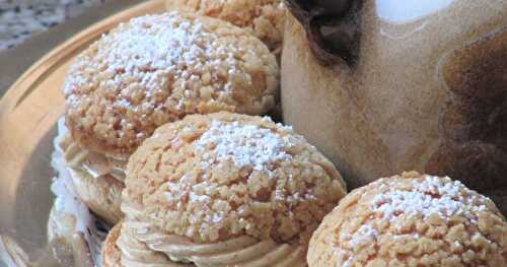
depth from camera for the round dessert at <155, 91> -> around 44.9 centimeters
How far back from the lens is the cracked crunchy crust at <232, 181>? -> around 40.6 centimeters
Camera-to-surface at <194, 162> range? -> around 41.1 centimeters
The surface at <409, 28> is less than 59 centimeters from camera, true? -> yes
Depth of the surface at <105, 94> from the viewer? -> around 45.4 centimeters
